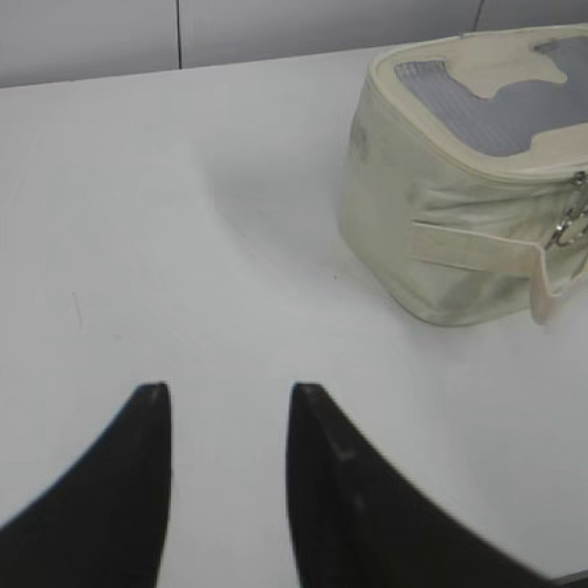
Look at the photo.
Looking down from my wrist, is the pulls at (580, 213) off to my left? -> No
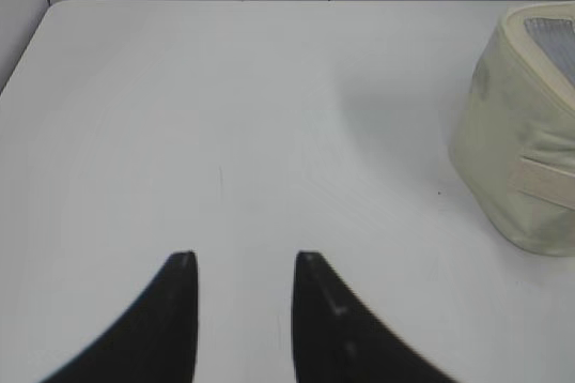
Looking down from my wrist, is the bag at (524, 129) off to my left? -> No
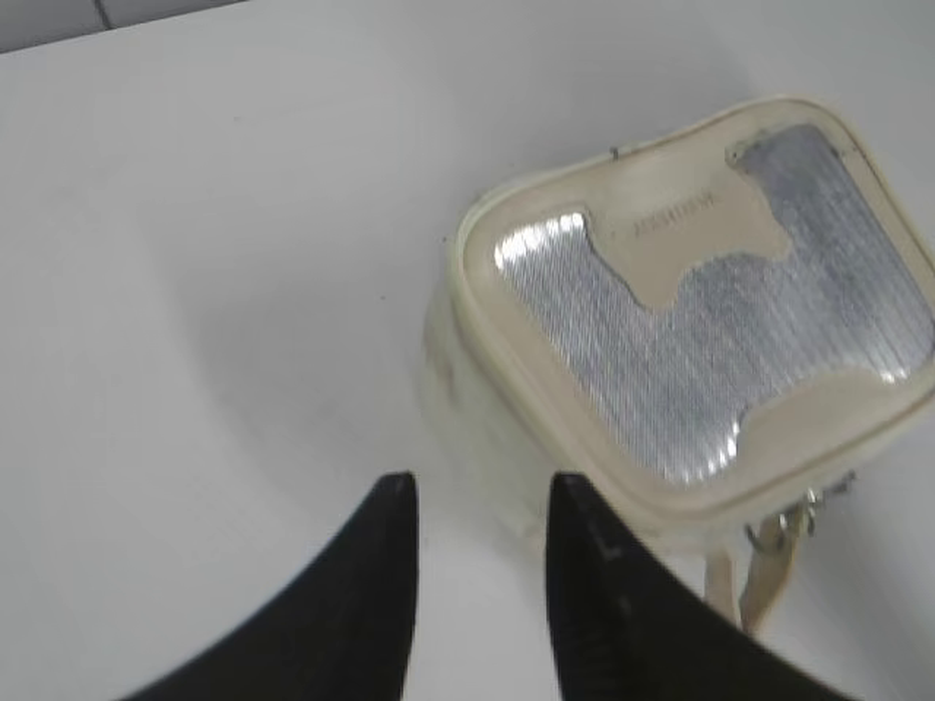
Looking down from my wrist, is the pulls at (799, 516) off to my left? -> No
